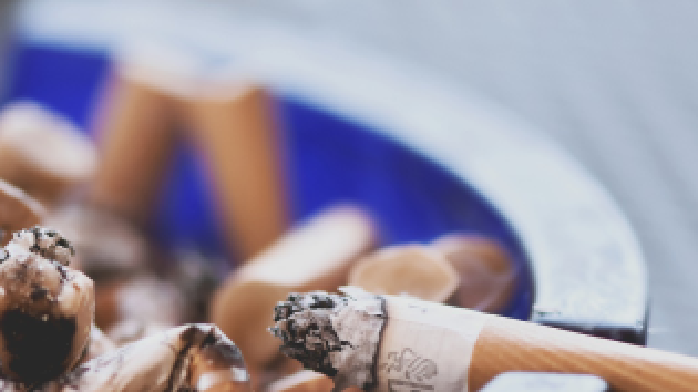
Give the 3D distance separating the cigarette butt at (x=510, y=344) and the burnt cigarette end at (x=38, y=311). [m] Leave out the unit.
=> 0.038
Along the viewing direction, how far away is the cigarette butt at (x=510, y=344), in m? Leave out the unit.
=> 0.136
